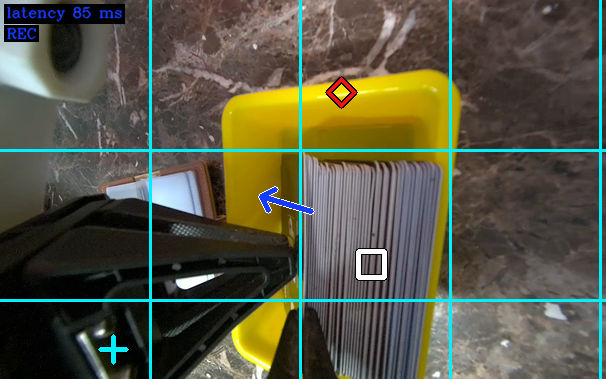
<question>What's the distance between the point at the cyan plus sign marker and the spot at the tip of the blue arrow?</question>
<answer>around 8.1 cm</answer>
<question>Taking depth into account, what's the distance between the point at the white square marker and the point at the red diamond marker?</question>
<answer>around 5.8 cm</answer>
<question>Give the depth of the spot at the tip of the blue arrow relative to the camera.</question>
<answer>around 12.5 cm</answer>
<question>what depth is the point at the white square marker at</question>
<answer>around 7.5 cm</answer>
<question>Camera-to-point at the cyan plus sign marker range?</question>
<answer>around 6.8 cm</answer>
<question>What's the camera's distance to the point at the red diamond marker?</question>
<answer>around 8.0 cm</answer>
